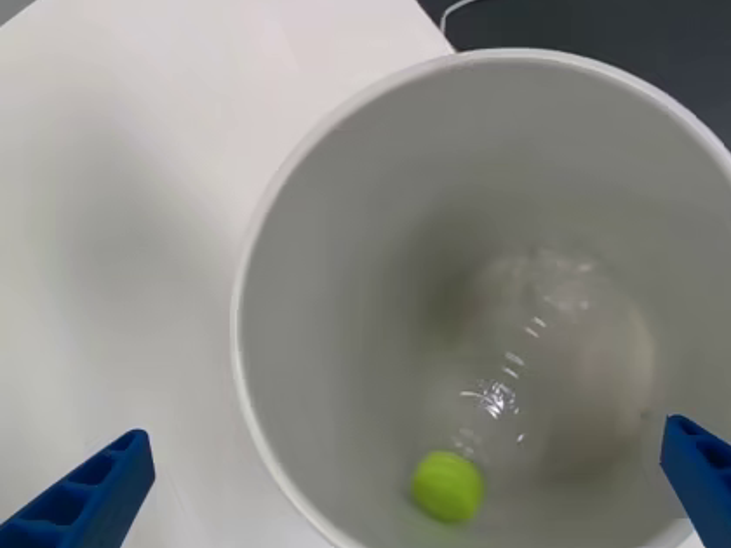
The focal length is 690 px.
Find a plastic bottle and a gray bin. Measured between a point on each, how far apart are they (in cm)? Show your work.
Plastic bottle: pixel (523, 352), depth ≈ 46.4 cm
Gray bin: pixel (348, 206), depth ≈ 33.5 cm
Offset across the image ≈ 14.0 cm
Depth offset = 46.4 - 33.5 = 12.9 cm
Total distance = √(offset across the image² + depth offset²) = √(14.0² + 12.9²) = 19.0 cm
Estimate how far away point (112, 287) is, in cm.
58.4
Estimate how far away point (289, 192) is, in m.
0.298
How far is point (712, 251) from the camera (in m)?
0.277
